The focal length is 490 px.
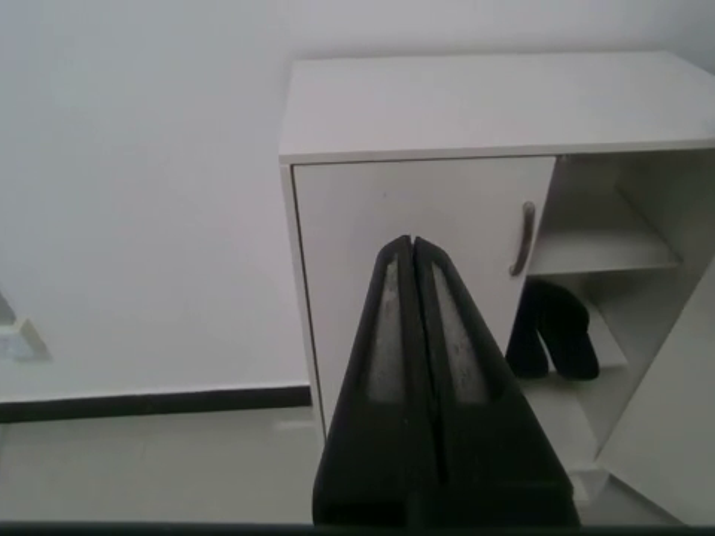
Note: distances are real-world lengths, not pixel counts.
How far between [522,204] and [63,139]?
632mm

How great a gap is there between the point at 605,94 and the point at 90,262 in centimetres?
81.4

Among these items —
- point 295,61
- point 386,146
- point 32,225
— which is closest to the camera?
point 386,146

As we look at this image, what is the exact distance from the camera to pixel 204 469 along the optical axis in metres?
1.027

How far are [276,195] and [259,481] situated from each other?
1.977 feet

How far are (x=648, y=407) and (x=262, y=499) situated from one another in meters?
0.724

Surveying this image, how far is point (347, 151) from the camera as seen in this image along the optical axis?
16.90 inches

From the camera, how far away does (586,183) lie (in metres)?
0.792

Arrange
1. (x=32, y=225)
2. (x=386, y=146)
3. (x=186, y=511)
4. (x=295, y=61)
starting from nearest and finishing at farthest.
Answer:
(x=386, y=146), (x=295, y=61), (x=32, y=225), (x=186, y=511)

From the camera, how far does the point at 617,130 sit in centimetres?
46.1

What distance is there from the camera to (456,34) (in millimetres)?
646

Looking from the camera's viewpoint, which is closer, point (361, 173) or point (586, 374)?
point (361, 173)

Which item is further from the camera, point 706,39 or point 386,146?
point 706,39

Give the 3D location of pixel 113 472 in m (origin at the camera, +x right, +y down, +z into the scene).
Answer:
(-0.506, 0.427, 1.029)

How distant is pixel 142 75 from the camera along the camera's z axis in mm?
657

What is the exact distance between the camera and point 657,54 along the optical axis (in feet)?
2.165

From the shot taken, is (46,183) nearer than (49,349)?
Yes

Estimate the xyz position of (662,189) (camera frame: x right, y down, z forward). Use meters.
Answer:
(0.430, -0.110, 0.677)

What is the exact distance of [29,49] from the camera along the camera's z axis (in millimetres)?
633

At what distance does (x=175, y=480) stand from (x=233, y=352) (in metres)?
0.290

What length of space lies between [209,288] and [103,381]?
374mm

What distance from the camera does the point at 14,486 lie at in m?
1.017

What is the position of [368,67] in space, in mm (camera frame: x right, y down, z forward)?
(15, -251, 616)
